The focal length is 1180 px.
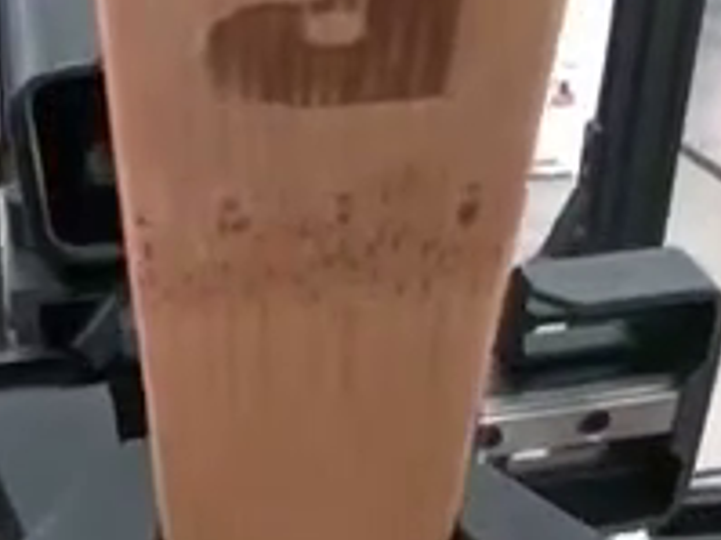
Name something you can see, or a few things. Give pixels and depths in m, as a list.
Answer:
- pale wooden spatula (338,183): 0.066 m

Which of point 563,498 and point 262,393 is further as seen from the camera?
point 563,498

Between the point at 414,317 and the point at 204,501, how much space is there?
0.021 m

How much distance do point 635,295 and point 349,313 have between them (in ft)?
0.491

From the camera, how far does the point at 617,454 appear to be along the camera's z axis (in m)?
0.236

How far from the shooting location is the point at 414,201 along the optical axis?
0.067 m

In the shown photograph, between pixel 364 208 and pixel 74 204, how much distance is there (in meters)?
0.156

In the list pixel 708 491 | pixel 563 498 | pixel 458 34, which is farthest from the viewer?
pixel 708 491

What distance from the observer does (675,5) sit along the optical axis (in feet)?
2.096

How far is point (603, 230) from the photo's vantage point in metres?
0.681

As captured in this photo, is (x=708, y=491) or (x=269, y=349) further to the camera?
(x=708, y=491)

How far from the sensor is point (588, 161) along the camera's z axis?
68.0 cm

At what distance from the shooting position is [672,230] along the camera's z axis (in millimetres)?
3890

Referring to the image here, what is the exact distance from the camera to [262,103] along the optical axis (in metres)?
0.062

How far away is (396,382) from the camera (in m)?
0.076

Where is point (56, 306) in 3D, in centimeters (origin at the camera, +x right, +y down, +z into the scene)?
(-5.4, 0.6, 20.4)

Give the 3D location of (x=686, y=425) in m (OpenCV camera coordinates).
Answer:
(0.059, 0.029, 0.229)
